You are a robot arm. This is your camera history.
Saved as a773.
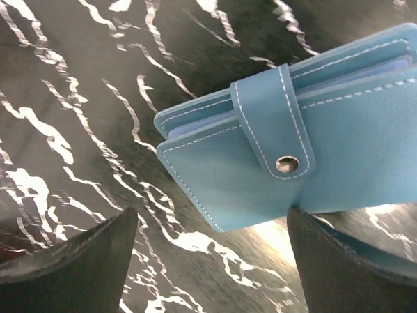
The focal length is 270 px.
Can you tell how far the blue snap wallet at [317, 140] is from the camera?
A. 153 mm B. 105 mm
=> B
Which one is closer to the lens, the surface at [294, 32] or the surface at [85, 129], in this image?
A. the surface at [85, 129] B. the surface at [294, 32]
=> B
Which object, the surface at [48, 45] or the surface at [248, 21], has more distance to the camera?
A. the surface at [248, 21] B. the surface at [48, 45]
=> B
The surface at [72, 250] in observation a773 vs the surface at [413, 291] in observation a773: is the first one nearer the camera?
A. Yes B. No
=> B
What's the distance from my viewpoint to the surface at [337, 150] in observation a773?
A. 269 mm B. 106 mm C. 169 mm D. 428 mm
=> B
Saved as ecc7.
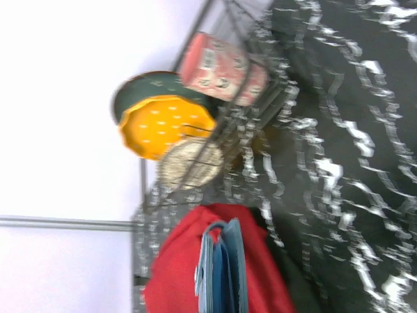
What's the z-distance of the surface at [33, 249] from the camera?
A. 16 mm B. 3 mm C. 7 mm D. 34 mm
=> D
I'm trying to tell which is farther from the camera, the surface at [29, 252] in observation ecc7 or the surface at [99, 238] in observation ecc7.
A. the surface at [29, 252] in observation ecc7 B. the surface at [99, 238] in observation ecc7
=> B
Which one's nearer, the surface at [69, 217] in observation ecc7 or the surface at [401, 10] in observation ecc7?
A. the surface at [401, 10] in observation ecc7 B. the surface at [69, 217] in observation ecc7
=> A
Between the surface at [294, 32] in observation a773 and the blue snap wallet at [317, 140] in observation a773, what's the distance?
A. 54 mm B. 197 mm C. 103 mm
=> A
